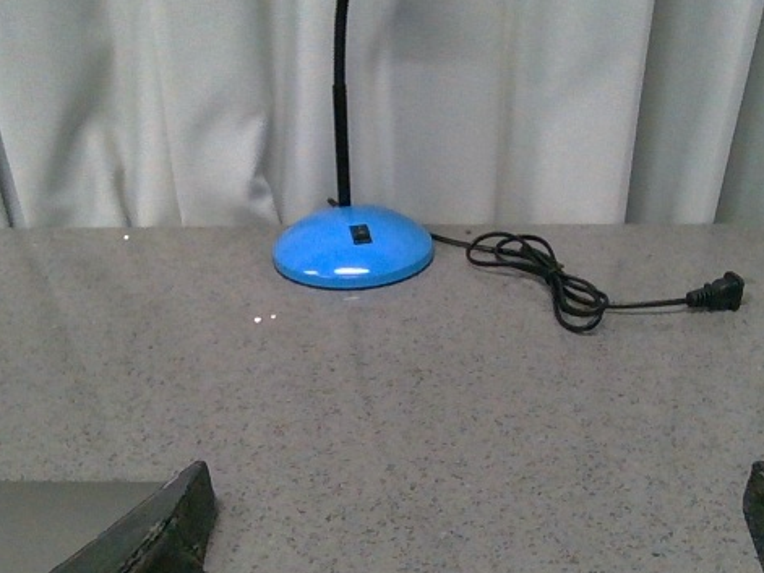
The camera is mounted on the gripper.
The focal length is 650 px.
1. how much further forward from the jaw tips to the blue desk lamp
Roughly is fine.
421 mm
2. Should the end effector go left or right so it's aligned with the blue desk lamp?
left
